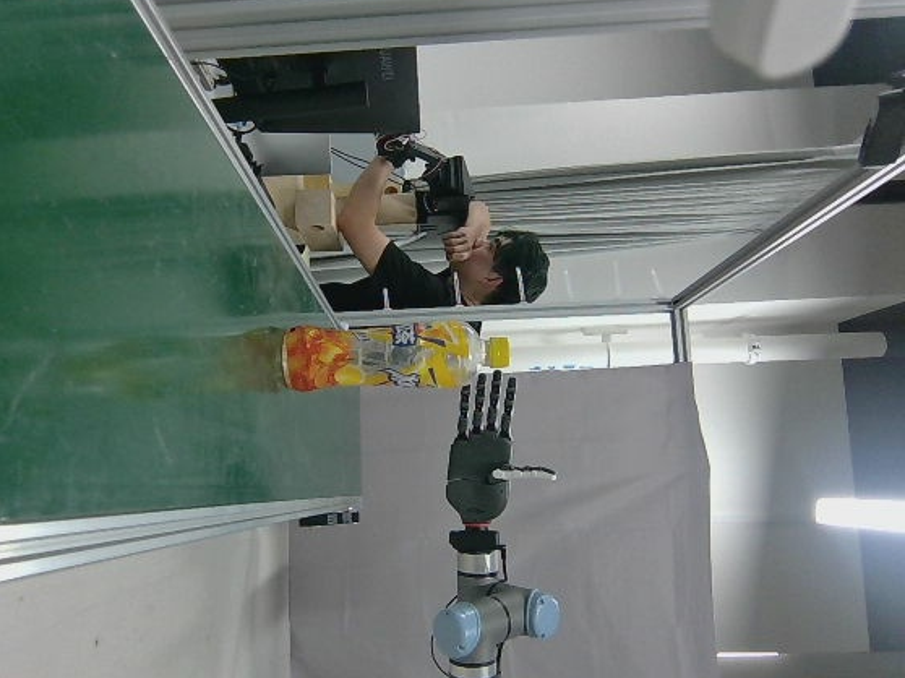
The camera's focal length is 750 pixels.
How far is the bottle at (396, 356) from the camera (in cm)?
81.5
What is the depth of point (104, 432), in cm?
32.7
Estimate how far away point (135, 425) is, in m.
0.360
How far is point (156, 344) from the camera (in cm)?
39.2
